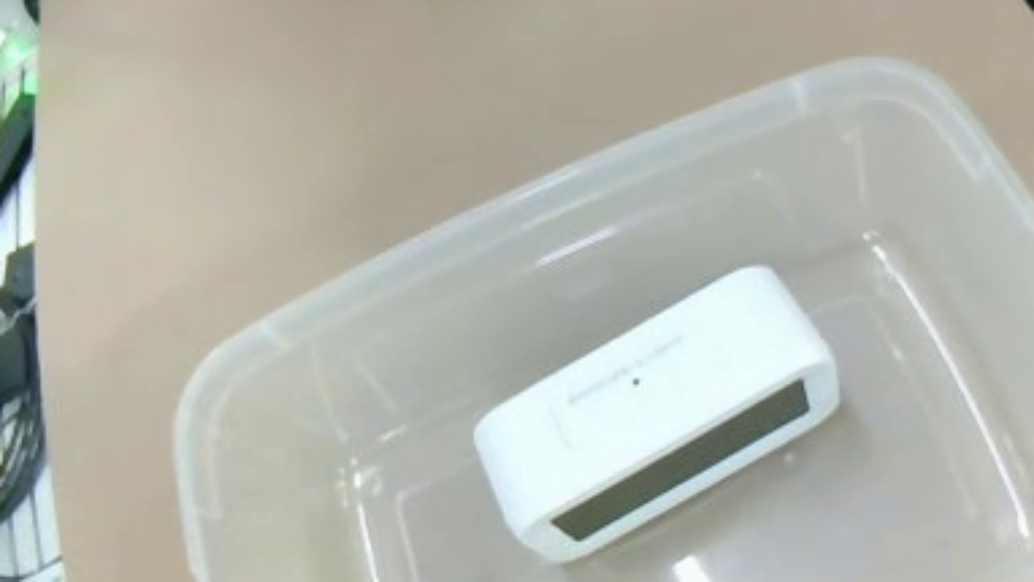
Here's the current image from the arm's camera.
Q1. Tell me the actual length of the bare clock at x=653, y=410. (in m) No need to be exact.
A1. The longest measurement of the bare clock at x=653, y=410 is around 0.13 m.

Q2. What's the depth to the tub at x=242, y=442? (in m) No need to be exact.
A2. The estimated depth of the tub at x=242, y=442 from the camera is 0.38 m.

